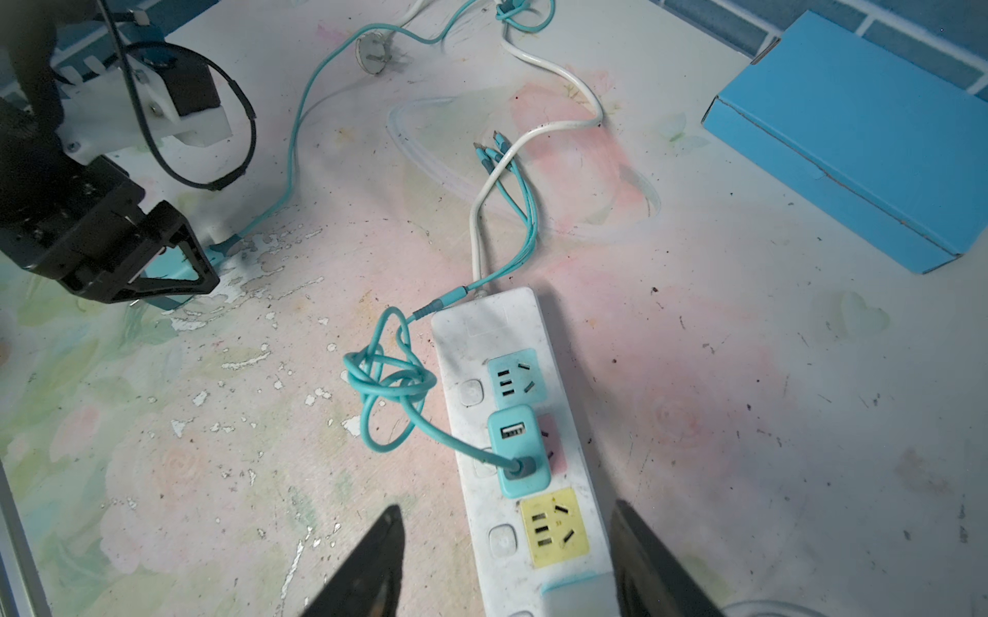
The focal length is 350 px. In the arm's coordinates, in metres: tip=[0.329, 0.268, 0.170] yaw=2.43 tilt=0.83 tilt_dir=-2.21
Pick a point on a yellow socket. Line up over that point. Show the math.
Yellow socket: pixel (553, 528)
Going straight down, the gripper lands at: (513, 492)
Error right in the image ~ 0.023 m
Error up in the image ~ -0.021 m
Image right, in the arm's axes = (cos(yaw), sin(yaw)) = (cos(2.43), sin(2.43)) = (-0.757, 0.653)
Image up, in the arm's axes = (-sin(yaw), cos(yaw)) = (-0.653, -0.757)
Move = error right * image right + error up * image up = 0.023 * (-0.757, 0.653) + (-0.021) * (-0.653, -0.757) = (-0.004, 0.031) m
Goal = tip + move = (0.329, 0.268) + (-0.004, 0.031) = (0.325, 0.299) m
Length of the move = sqrt((-0.004)**2 + 0.031**2) = 0.031 m
Lined up already (within 0.02 m)? 0.031 >= 0.02, so no
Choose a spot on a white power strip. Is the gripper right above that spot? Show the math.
White power strip: pixel (484, 325)
Going straight down, the gripper lands at: (513, 492)
Error right in the image ~ -0.021 m
Error up in the image ~ 0.098 m
Image right, in the arm's axes = (cos(yaw), sin(yaw)) = (cos(2.43), sin(2.43)) = (-0.757, 0.653)
Image up, in the arm's axes = (-sin(yaw), cos(yaw)) = (-0.653, -0.757)
Move = error right * image right + error up * image up = -0.021 * (-0.757, 0.653) + 0.098 * (-0.653, -0.757) = (-0.048, -0.088) m
Goal = tip + move = (0.329, 0.268) + (-0.048, -0.088) = (0.281, 0.180) m
Length of the move = sqrt((-0.048)**2 + (-0.088)**2) = 0.100 m
Lined up (within 0.02 m)? 0.100 >= 0.02, so no
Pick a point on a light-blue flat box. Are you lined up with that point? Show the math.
Light-blue flat box: pixel (856, 139)
Going straight down, the gripper lands at: (513, 492)
Error right in the image ~ 0.264 m
Error up in the image ~ 0.234 m
Image right, in the arm's axes = (cos(yaw), sin(yaw)) = (cos(2.43), sin(2.43)) = (-0.757, 0.653)
Image up, in the arm's axes = (-sin(yaw), cos(yaw)) = (-0.653, -0.757)
Move = error right * image right + error up * image up = 0.264 * (-0.757, 0.653) + 0.234 * (-0.653, -0.757) = (-0.353, -0.005) m
Goal = tip + move = (0.329, 0.268) + (-0.353, -0.005) = (-0.024, 0.263) m
Length of the move = sqrt((-0.353)**2 + (-0.005)**2) = 0.353 m
Lined up (within 0.02 m)? 0.353 >= 0.02, so no
